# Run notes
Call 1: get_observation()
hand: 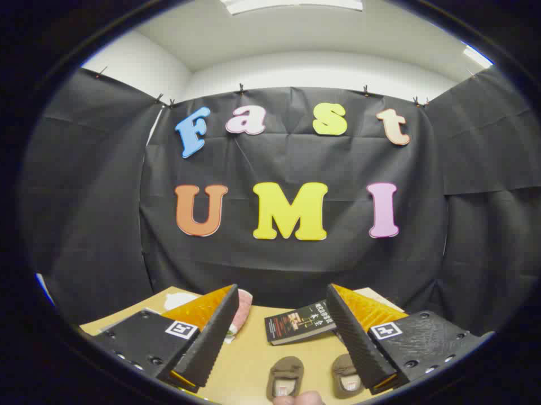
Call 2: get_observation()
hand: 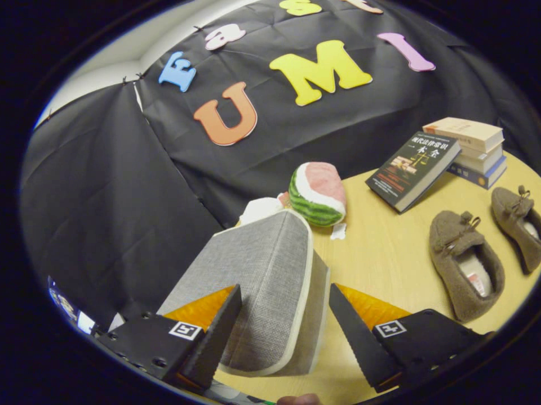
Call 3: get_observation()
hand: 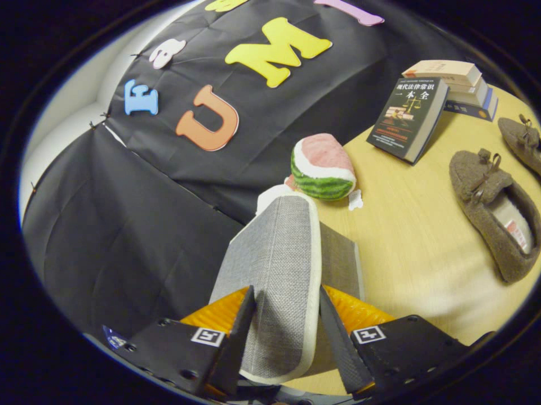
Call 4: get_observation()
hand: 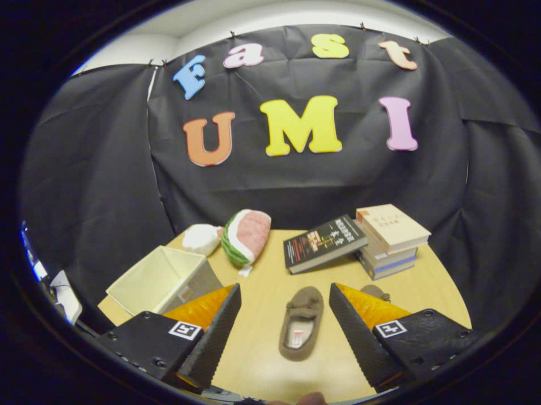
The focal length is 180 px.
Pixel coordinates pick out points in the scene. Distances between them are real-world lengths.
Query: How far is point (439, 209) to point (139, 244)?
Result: ~180.8 cm.
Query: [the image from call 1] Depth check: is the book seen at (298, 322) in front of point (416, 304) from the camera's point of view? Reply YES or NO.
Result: YES.
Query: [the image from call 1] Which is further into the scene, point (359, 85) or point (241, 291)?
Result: Point (359, 85).
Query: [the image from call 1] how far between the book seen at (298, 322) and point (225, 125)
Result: ~116.6 cm.
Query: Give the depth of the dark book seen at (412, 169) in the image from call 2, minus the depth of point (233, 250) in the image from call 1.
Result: -51.9 cm.
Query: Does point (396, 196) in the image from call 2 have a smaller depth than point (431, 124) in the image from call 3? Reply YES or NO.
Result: NO.
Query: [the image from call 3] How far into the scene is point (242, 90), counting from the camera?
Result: ~60.6 cm.
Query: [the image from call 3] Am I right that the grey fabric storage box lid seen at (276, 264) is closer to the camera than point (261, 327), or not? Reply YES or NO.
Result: NO.
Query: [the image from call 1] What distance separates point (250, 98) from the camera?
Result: ~97.9 cm.
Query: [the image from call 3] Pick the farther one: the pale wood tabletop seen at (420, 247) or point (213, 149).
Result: Point (213, 149).
